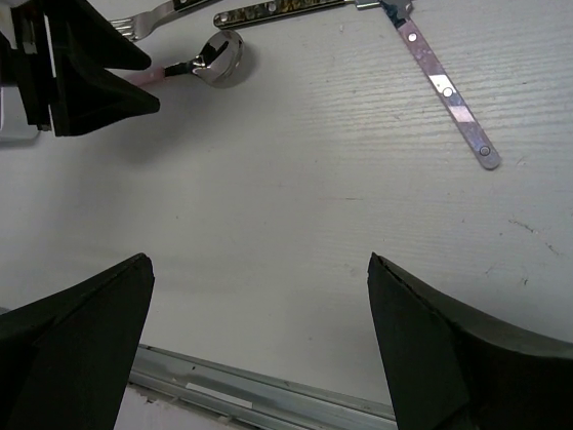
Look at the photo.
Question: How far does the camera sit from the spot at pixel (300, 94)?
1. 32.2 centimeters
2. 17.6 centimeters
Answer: 1

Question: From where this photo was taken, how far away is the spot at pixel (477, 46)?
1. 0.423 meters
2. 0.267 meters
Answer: 2

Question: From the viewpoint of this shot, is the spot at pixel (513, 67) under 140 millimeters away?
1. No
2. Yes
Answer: 1

